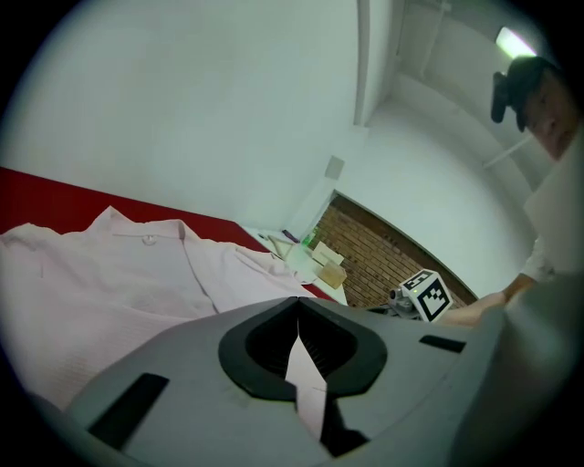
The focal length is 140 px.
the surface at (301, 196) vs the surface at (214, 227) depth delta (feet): 2.5
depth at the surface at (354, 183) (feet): 4.3
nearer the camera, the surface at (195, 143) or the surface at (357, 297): surface at (195, 143)
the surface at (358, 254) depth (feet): 4.6
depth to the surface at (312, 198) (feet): 4.4
